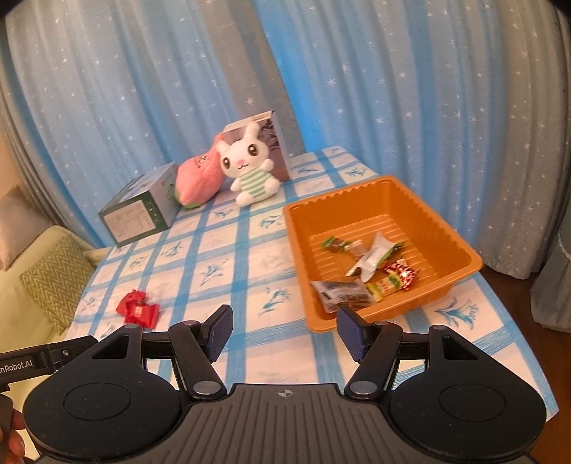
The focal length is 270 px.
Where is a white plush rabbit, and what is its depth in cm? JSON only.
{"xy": [244, 160], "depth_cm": 58.7}
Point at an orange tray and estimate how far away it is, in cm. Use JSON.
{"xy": [353, 211], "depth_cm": 46.5}
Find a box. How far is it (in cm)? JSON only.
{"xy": [145, 207], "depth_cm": 64.1}
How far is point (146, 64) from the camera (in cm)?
71.1
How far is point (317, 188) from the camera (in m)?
0.61
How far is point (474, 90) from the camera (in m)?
0.60
